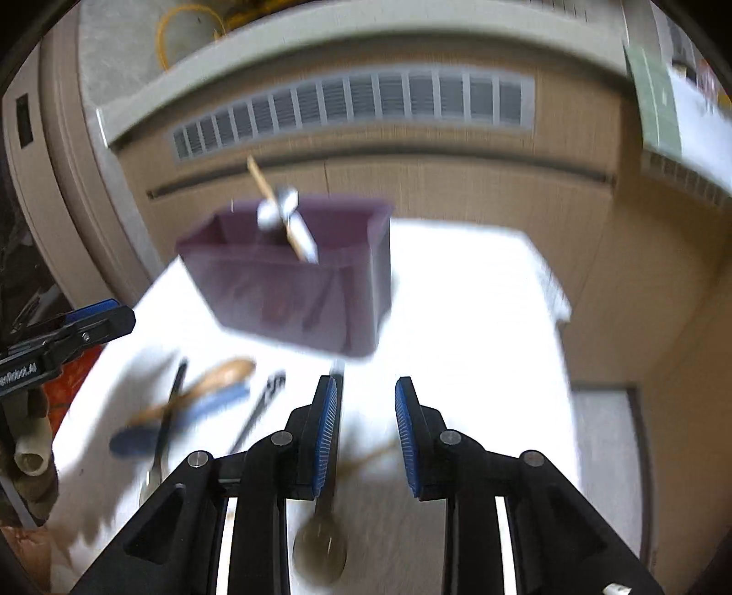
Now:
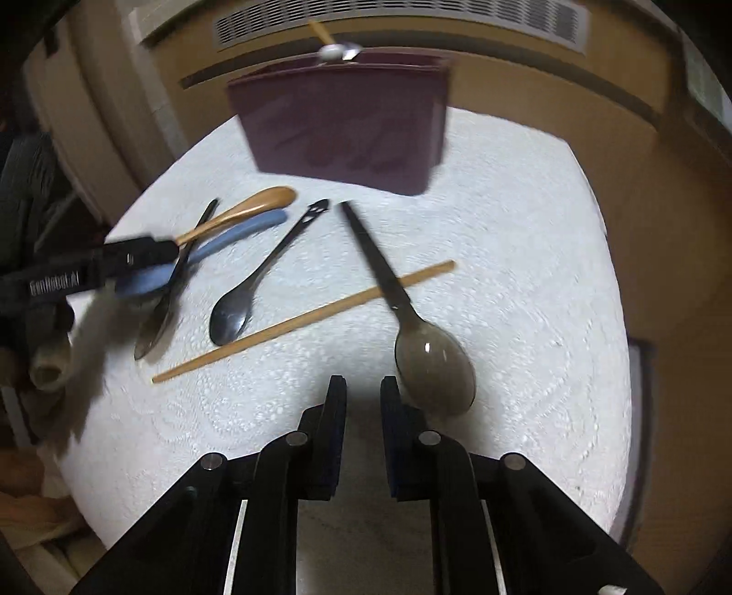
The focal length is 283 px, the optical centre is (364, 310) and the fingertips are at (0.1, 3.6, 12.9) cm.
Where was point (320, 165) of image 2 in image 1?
[275, 323]
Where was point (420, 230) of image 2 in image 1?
[376, 393]
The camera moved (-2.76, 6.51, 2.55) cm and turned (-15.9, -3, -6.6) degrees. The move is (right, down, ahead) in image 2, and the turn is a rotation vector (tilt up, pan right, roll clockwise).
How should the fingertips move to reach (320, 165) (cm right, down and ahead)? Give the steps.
Same point in image 1: (275, 323)
Lens distortion: too large to triangulate
Estimated depth ≈ 21.8 cm
Right of the camera ≈ -3.8 cm
Down from the camera ≈ -12.4 cm
From the fingertips = (right, down, depth) - fingertips = (-3.8, -12.4, 21.8) - (0.1, 3.6, 12.9) = (-3.9, -16.0, 8.9) cm
Would the fingertips close on that exact spot? no
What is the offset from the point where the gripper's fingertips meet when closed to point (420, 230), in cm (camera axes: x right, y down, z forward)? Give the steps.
Same point in image 1: (376, 393)
Lens distortion: too large to triangulate
Estimated depth ≈ 18.6 cm
Right of the camera ≈ 3.9 cm
Down from the camera ≈ -5.5 cm
From the fingertips = (right, down, depth) - fingertips = (3.9, -5.5, 18.6) - (0.1, 3.6, 12.9) = (3.8, -9.1, 5.7) cm
Would the fingertips close on that exact spot? no
